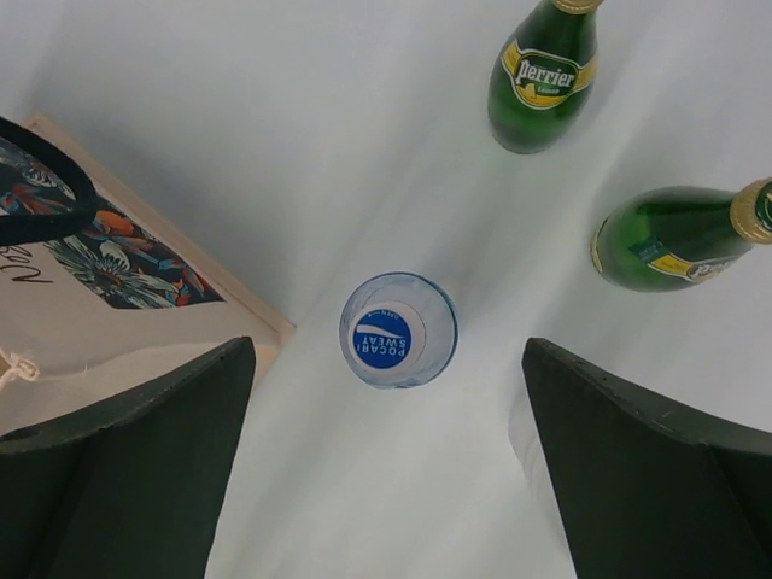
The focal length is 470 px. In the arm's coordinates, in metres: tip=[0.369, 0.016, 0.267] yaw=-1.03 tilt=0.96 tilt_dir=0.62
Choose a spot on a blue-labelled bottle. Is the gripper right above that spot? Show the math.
Blue-labelled bottle: pixel (398, 329)
Spot straight below the gripper: (401, 341)
Offset right in the image ~ -0.001 m
Offset up in the image ~ 0.004 m
Image right, in the arm's axes = (cos(yaw), sin(yaw)) = (cos(-1.03), sin(-1.03)) = (0.515, -0.857)
Image up, in the arm's axes = (-sin(yaw), cos(yaw)) = (0.857, 0.515)
Move = offset right * image right + offset up * image up = -0.001 * (0.515, -0.857) + 0.004 * (0.857, 0.515) = (0.003, 0.003) m
Target = tip + move = (0.369, 0.016) + (0.003, 0.003) = (0.372, 0.019) m
Length of the move = sqrt(0.003**2 + 0.003**2) = 0.004 m
Lined up (within 0.02 m)? 0.004 < 0.02, so yes
